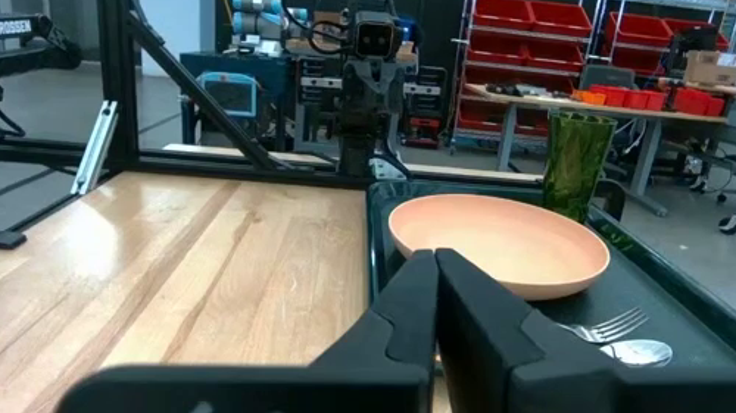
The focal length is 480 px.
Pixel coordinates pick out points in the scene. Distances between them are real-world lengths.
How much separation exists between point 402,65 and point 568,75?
3.51 metres

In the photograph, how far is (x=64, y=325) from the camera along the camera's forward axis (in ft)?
1.21

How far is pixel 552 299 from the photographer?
1.519ft

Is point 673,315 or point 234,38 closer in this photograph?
point 673,315

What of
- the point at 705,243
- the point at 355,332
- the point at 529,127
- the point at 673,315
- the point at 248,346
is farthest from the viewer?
the point at 529,127

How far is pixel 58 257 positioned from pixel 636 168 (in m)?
3.82

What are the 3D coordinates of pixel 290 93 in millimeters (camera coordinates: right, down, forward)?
(-436, -643, 2688)

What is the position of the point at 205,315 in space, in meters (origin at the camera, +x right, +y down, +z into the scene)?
(-0.132, 0.088, 0.395)

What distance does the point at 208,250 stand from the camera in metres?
0.50

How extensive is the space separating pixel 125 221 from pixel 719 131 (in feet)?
12.57

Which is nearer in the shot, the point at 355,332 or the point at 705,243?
the point at 355,332

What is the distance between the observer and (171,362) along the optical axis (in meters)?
0.34

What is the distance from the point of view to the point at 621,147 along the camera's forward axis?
3.55 m

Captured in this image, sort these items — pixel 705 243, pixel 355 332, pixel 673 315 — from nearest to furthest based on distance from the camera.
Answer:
pixel 355 332 < pixel 673 315 < pixel 705 243

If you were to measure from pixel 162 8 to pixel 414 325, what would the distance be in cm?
547.8

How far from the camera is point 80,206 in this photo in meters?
0.58

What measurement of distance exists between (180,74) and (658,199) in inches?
148.80

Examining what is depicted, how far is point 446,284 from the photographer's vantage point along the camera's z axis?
8.6 cm

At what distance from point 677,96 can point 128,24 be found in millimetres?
3494

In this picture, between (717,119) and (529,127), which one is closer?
(717,119)

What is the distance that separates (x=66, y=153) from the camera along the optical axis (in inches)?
27.82

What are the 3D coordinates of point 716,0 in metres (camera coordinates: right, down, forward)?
(3.427, -2.026, 4.432)

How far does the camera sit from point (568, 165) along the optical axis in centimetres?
61.9
